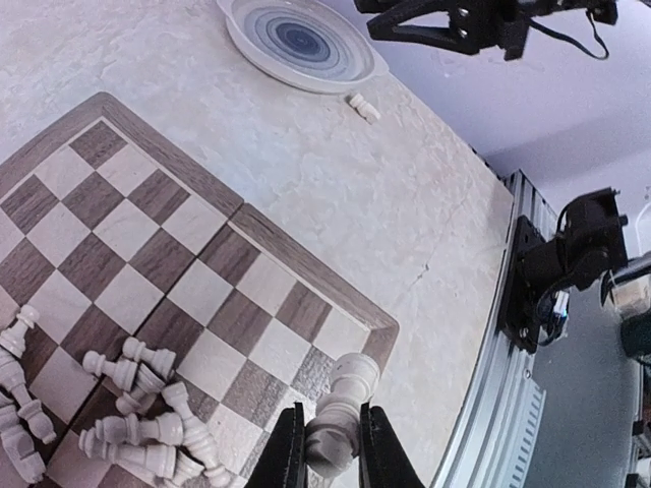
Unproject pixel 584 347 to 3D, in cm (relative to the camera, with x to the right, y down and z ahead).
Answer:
(39.1, 15.5, 43.4)

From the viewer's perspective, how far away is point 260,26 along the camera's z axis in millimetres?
352

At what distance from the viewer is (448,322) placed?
0.317 m

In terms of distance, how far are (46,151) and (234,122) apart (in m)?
0.159

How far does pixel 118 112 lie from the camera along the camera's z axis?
0.214 meters

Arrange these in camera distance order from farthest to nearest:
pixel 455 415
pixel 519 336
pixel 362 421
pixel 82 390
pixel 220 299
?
pixel 519 336 → pixel 455 415 → pixel 220 299 → pixel 82 390 → pixel 362 421

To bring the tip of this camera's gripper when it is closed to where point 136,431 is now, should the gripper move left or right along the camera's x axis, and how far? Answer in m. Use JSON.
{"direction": "left", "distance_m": 0.089}

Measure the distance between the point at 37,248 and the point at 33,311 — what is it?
0.039 metres

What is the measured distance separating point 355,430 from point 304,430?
13 mm

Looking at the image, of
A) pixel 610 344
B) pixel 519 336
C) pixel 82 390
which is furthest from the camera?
pixel 610 344

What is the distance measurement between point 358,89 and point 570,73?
1.056 ft

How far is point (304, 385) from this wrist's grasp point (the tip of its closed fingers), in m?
0.116

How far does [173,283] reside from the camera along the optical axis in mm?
191

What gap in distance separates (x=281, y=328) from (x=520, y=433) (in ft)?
0.945

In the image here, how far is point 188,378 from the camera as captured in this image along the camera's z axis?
174 millimetres

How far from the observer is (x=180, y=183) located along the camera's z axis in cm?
21.7

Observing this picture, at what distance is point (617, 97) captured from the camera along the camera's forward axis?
37.8cm

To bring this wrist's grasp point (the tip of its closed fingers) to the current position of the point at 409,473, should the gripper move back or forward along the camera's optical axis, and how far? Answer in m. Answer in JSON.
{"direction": "back", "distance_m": 0.034}

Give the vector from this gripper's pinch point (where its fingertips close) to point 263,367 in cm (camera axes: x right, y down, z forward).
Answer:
(-3.7, 2.0, 10.3)

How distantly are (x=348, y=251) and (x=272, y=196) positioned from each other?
0.249 ft

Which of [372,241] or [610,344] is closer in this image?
[372,241]

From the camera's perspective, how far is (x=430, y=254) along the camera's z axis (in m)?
0.342

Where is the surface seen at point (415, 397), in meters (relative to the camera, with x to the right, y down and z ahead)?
(0.072, 0.123, 0.268)

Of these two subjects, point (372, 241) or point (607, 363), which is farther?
point (607, 363)

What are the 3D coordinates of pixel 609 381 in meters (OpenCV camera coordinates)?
(0.484, 0.234, 0.449)

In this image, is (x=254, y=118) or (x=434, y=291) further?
(x=434, y=291)

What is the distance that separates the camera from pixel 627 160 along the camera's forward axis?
43.0 cm
